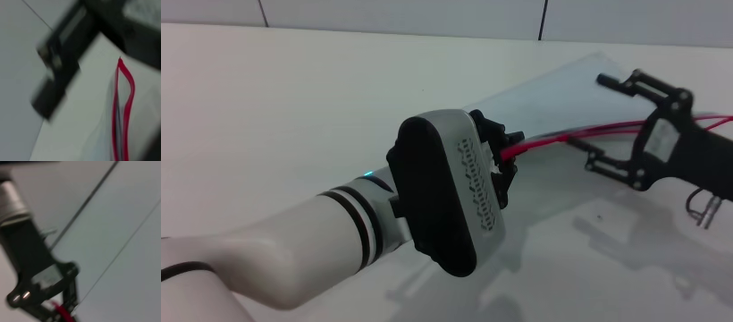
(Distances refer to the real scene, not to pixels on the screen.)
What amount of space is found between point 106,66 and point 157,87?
13.8 cm

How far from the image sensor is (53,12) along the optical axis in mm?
800

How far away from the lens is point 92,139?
0.517 metres

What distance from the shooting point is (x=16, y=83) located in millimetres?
676

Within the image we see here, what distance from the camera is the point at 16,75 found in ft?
2.236

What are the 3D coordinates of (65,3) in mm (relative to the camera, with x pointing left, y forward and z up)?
(32, 839, 160)

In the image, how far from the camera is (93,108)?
1.869ft

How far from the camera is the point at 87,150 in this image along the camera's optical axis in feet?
1.671

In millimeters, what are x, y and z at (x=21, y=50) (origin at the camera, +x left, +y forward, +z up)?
(105, 707, 53)

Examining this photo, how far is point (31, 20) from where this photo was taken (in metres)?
0.749

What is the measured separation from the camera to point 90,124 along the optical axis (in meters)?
0.548

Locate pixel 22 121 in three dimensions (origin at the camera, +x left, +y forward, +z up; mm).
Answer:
(96, 661, -68)

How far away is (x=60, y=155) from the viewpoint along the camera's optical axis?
1.813 ft
